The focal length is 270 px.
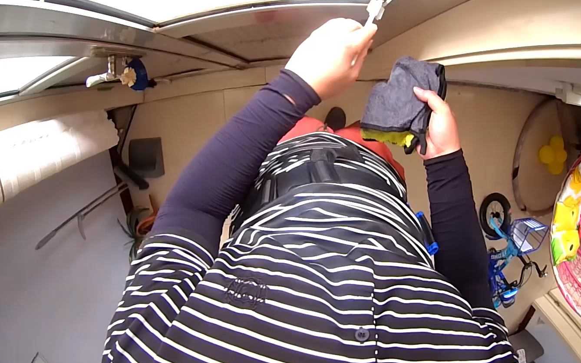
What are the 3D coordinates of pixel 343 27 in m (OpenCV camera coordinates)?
(0.063, -0.198, 0.297)

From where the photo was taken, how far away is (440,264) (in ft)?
1.256

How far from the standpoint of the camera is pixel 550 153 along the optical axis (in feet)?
3.873

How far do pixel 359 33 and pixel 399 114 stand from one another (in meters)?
0.148

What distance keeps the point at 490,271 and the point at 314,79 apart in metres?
1.829

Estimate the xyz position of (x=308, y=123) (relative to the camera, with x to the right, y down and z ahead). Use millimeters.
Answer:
(40, -134, 607)

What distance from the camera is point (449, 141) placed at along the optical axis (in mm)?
341

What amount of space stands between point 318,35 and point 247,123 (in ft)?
0.478

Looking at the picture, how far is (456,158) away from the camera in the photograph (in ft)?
1.127

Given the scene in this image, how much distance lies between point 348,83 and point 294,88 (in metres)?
0.071

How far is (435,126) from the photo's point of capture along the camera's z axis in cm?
34.9

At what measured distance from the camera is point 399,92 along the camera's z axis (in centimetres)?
37.9

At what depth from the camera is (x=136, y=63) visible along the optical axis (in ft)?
1.819

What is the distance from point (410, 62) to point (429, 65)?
3.4 cm

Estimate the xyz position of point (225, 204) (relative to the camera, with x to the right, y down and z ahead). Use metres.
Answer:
(-0.087, 0.031, 0.350)

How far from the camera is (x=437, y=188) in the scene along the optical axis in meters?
0.370

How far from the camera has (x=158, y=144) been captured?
1398 mm
